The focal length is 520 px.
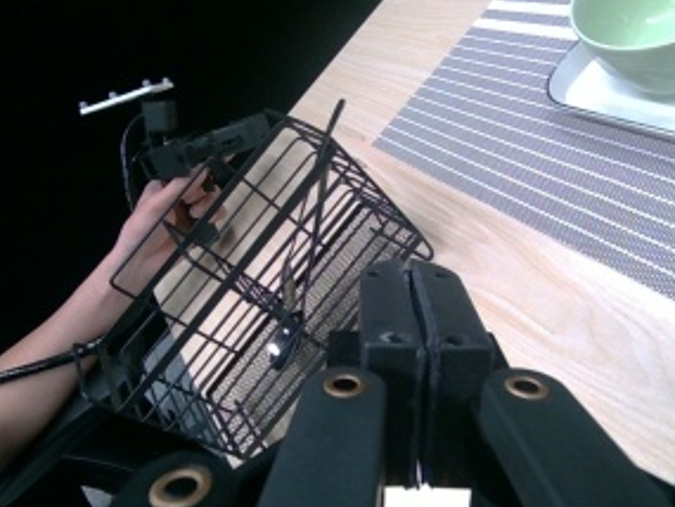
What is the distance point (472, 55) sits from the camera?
475 mm

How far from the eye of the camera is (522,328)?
0.308 meters

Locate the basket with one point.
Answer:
(242, 276)

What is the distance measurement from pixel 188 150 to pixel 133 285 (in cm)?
15.5

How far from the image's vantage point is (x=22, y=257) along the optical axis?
1.199 m

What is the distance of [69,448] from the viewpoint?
544 mm

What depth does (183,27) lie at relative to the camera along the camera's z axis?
43.04 inches

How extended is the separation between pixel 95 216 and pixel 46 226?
0.105 metres

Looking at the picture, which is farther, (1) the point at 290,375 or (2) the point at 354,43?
(2) the point at 354,43

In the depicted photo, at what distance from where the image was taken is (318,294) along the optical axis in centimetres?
43.6

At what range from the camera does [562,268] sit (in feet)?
1.019

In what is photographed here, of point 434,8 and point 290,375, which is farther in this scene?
point 434,8

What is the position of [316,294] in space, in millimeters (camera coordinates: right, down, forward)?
(-18, 35, 439)

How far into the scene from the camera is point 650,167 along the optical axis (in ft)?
1.011

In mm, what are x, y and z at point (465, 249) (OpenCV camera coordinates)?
(92, -2, 366)

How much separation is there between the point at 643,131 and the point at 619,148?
18 mm

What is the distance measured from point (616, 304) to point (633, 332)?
0.062 ft

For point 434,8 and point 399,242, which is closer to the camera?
point 399,242
